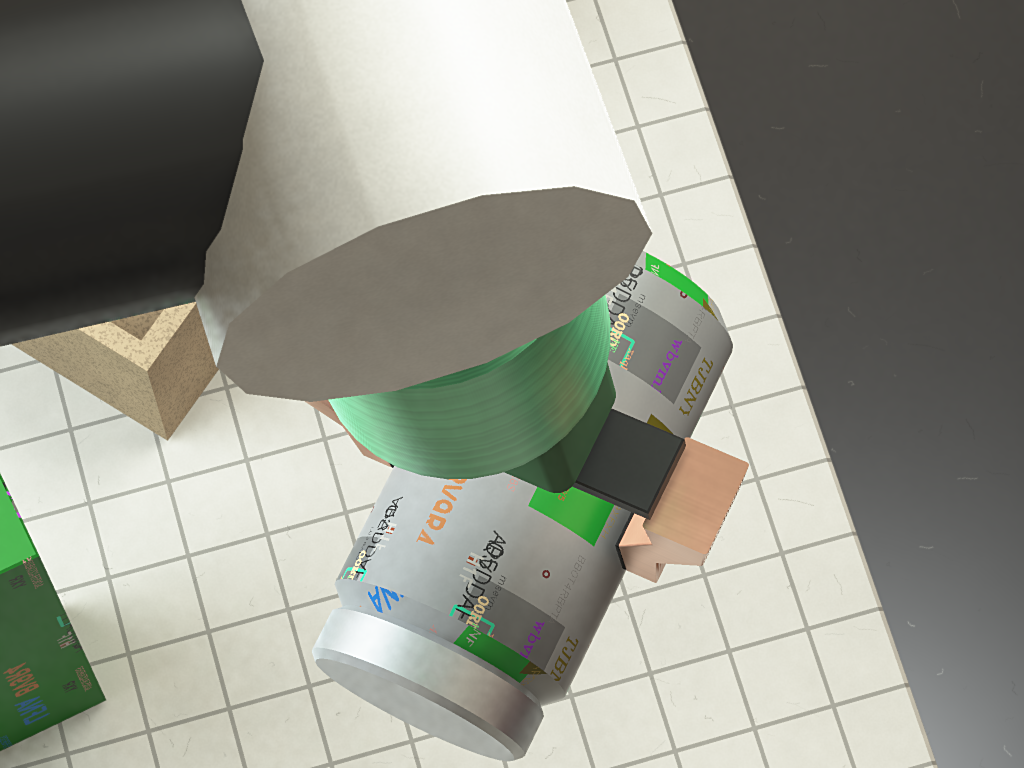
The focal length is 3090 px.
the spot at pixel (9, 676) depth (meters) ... 1.05
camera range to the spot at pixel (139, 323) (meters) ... 1.18
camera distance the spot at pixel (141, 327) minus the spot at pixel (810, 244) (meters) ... -0.83
